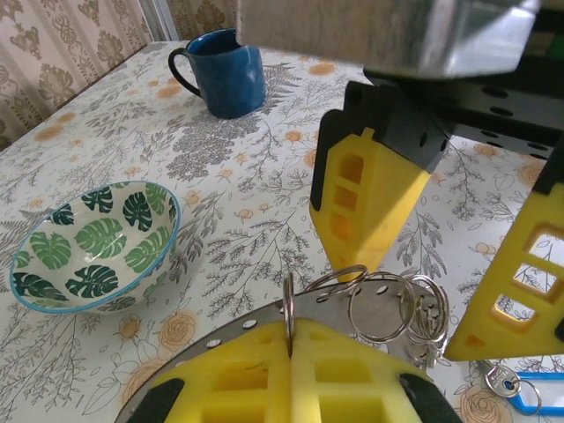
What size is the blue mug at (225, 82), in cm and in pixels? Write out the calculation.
Actual span ≈ 11.4 cm
Endpoints: (202, 35), (242, 115)
Span in the image = √((242 − 202)² + (115 − 35)²) = 89 px
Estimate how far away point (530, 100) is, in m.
0.084
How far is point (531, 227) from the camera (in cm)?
8.5
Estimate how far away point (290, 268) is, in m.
0.274
